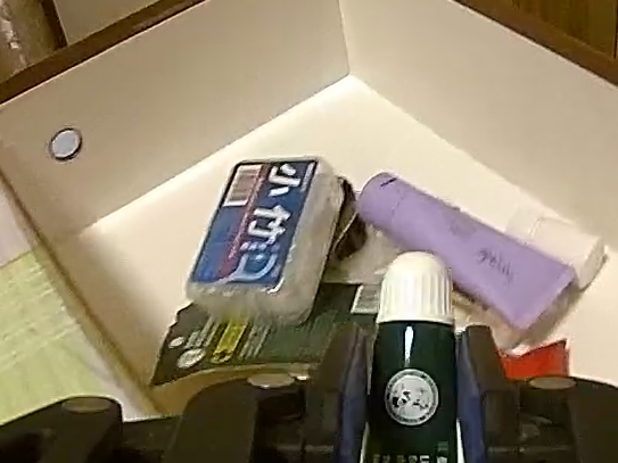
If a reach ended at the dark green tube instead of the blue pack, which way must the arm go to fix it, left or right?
left
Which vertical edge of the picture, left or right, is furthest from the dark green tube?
left
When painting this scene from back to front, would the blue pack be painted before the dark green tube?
yes
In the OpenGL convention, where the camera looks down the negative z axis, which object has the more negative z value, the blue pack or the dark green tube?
the blue pack
